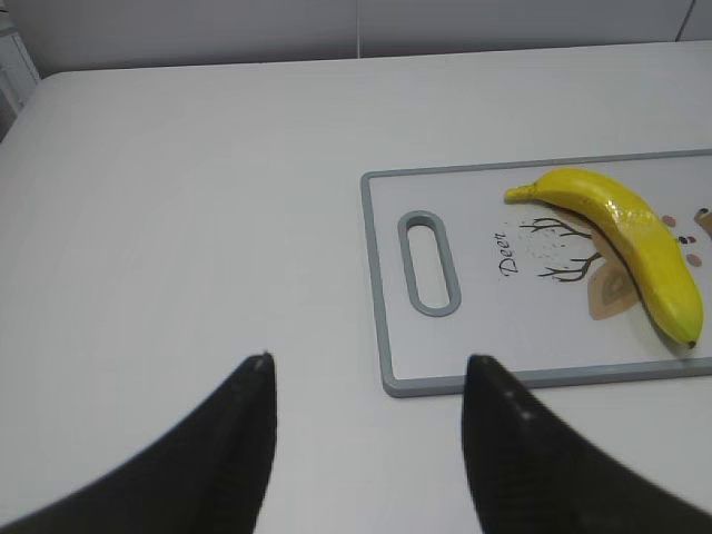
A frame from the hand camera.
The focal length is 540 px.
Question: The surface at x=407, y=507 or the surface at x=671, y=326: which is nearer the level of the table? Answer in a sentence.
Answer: Of the surface at x=407, y=507 and the surface at x=671, y=326, the surface at x=407, y=507 is lower.

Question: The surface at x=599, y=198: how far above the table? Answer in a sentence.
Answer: Relative to the table, the height of the surface at x=599, y=198 is 3.5 centimeters.

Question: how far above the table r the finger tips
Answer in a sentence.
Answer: The tool tip's height over the table is 23.0 centimeters.

